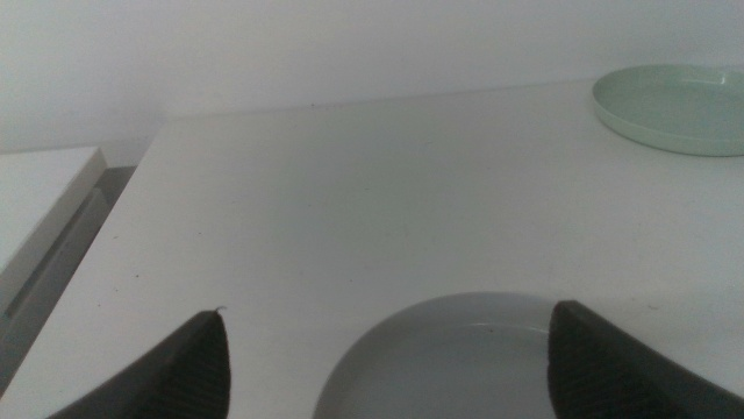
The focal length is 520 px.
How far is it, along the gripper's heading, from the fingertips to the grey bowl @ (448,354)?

0.147m

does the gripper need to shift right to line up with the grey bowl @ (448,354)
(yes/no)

yes

